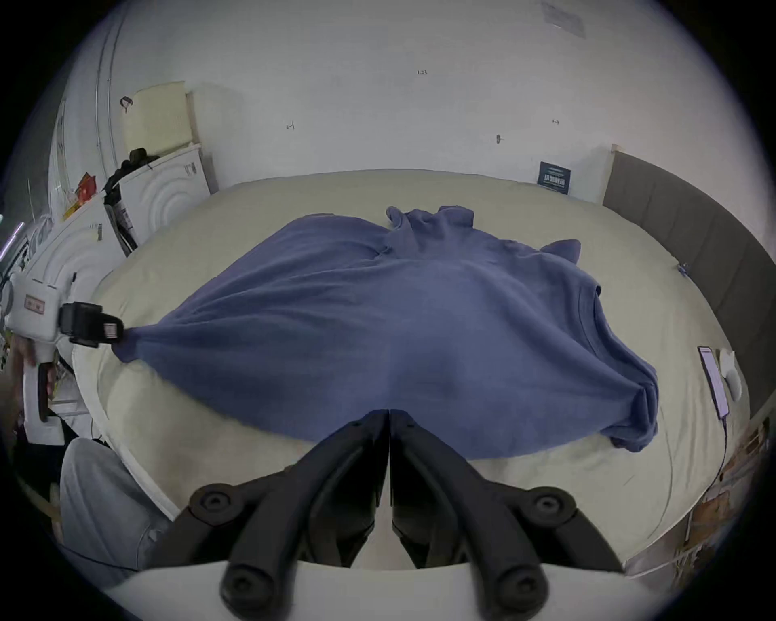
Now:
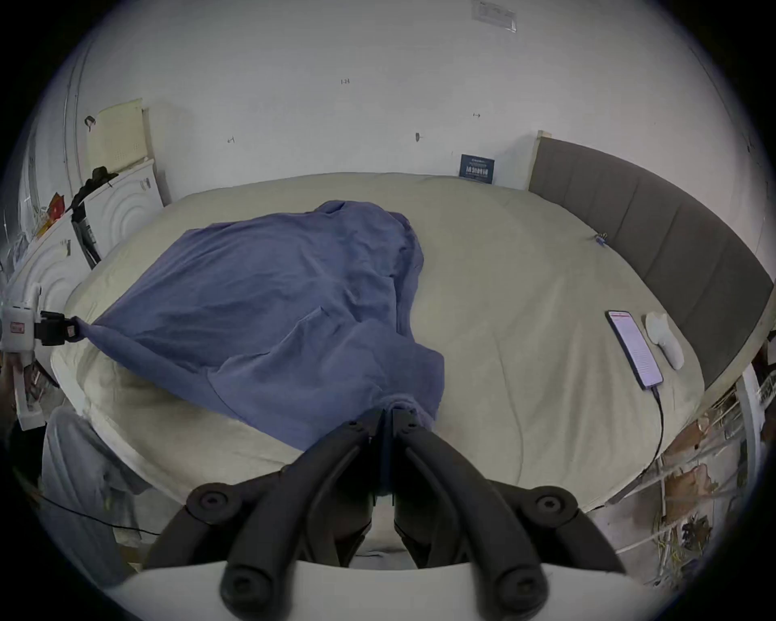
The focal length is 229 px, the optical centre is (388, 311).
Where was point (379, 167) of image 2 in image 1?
[456, 168]
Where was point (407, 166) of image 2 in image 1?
[485, 169]
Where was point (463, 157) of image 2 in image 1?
[542, 164]
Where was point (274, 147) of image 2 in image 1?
[339, 137]
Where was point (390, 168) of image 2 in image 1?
[468, 169]
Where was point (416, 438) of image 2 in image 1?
on the gripper
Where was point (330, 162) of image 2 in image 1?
[402, 158]
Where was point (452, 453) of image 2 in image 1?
on the gripper
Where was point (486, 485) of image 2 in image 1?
on the gripper
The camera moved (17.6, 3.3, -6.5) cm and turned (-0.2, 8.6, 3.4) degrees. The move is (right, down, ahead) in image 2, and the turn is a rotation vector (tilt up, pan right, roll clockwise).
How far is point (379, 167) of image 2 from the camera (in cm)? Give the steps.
Same point in image 1: (456, 168)
Lens distortion: too large to triangulate
Estimated depth ≈ 97.4 cm
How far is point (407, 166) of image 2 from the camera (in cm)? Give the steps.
Same point in image 1: (485, 169)
Lens distortion: too large to triangulate
Estimated depth ≈ 96.5 cm
